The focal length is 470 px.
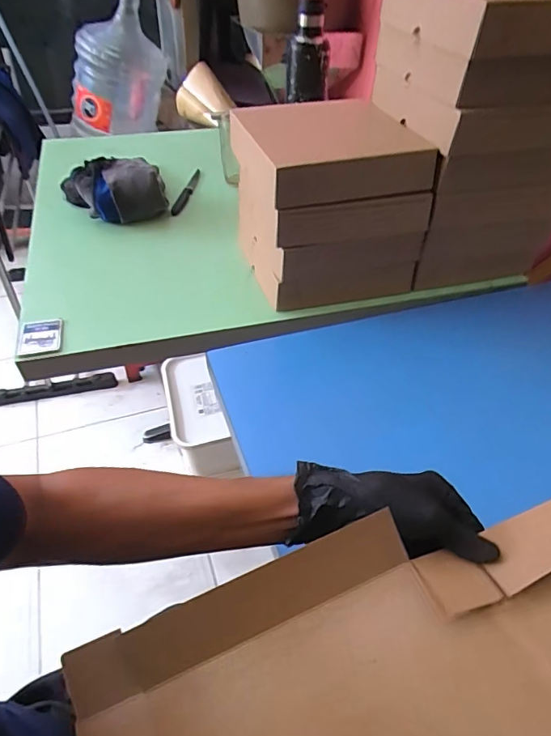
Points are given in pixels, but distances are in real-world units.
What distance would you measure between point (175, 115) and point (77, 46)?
0.34m

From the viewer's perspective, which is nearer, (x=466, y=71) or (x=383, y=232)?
(x=466, y=71)

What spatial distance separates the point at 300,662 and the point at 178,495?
152 mm

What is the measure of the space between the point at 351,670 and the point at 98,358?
503mm

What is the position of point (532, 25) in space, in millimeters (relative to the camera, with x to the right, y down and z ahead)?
(272, -361, 508)

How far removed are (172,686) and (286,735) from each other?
3.48 inches

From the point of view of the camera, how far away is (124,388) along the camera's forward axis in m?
1.58

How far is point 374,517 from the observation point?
0.35m

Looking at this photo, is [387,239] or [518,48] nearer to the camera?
[518,48]

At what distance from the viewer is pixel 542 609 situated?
0.33m

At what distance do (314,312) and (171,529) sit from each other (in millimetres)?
438

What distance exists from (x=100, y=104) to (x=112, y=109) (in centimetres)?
5.7

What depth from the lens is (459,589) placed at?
0.34m

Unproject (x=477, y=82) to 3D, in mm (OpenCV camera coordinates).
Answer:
(235, -330, 556)

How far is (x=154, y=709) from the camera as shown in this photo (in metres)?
0.33

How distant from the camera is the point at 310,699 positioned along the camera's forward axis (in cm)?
32.1

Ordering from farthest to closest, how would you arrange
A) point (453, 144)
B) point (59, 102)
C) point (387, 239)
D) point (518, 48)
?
point (59, 102) → point (387, 239) → point (453, 144) → point (518, 48)

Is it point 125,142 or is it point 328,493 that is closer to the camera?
point 328,493

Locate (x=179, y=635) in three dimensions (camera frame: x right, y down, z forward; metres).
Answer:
(-0.071, 0.197, 0.342)

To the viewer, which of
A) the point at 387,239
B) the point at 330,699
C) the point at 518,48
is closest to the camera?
the point at 330,699

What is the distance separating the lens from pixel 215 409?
1091 millimetres

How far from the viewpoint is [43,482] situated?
1.247 ft

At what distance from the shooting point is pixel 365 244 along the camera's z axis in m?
0.67
